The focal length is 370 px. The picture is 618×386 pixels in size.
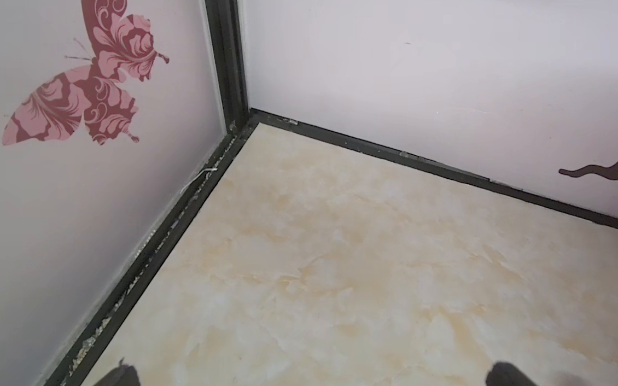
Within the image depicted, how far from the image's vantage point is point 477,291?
1.292 feet

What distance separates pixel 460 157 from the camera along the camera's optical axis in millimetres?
511

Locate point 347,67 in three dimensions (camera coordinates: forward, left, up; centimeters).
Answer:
(47.8, -5.0, 15.5)

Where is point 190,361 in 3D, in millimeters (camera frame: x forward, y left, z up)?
(342, 109, -143)

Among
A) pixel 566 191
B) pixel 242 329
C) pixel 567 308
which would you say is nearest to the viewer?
pixel 242 329

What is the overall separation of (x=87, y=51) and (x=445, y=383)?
1.381 ft

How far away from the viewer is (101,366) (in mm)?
336

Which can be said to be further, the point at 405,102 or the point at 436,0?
the point at 405,102

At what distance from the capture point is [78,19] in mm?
299

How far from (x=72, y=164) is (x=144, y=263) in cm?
15.4

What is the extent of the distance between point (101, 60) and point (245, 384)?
11.92 inches

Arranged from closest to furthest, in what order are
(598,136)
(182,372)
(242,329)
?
1. (182,372)
2. (242,329)
3. (598,136)

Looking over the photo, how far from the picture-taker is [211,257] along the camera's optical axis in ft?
1.332

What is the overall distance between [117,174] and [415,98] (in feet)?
1.202

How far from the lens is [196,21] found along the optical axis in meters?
0.443

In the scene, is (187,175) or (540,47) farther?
(187,175)

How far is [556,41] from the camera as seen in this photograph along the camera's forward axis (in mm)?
379

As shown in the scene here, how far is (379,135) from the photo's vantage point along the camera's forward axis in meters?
0.532

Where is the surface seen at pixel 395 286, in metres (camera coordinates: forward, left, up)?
(0.394, -0.092, -0.091)

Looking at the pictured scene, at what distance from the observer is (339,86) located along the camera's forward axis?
1.642 feet

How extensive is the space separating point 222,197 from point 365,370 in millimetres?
244

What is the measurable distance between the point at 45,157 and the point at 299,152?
0.291 m

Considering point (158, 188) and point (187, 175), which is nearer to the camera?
point (158, 188)
